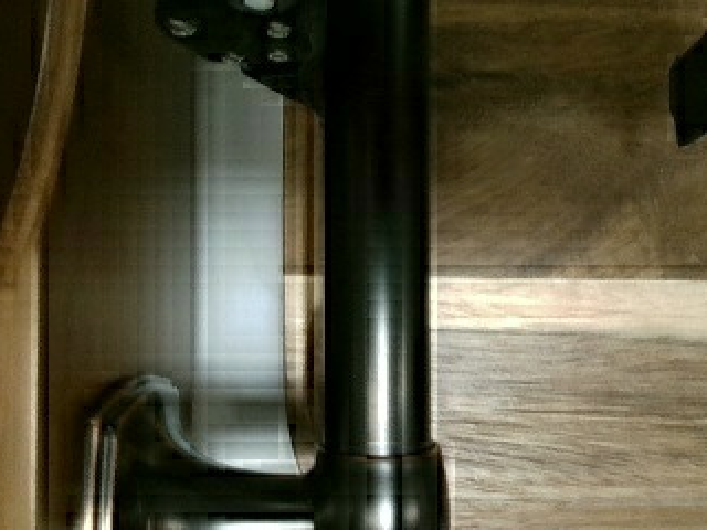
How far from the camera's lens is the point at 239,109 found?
0.644 feet

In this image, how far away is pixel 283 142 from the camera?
19.6 cm

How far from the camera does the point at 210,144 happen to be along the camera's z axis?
0.196 meters

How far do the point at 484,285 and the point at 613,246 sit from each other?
0.125ft

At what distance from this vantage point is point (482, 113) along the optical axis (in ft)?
0.637

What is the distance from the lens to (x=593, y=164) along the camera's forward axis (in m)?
0.193

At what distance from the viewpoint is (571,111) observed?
0.634ft

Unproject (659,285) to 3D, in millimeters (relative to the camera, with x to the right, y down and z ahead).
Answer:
(87, 6, 192)

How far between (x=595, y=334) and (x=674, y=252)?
0.106 ft

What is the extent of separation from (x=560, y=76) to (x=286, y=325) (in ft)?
0.347

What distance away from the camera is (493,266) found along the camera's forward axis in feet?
0.636

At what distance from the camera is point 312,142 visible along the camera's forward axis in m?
0.195

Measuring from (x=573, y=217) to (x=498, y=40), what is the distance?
0.055m

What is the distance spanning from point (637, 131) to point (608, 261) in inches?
1.49

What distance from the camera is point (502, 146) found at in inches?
7.64

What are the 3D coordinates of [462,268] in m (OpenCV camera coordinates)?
(0.031, 0.001, 0.194)

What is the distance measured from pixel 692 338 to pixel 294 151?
0.410 ft

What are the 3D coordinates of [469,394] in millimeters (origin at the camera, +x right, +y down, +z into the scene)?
(33, 37, 194)
